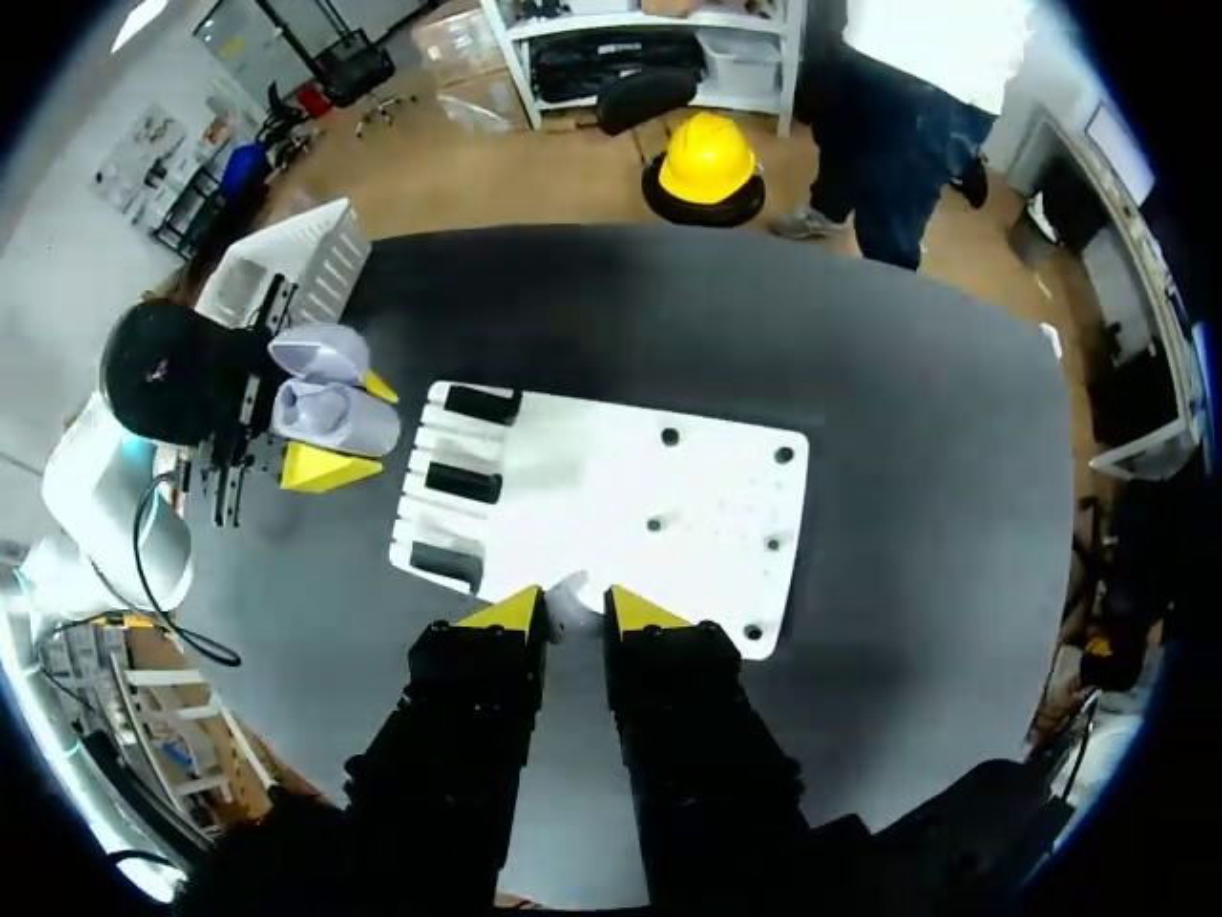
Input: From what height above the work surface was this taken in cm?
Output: 27.9 centimetres
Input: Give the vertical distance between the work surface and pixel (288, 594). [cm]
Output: 0.0 centimetres
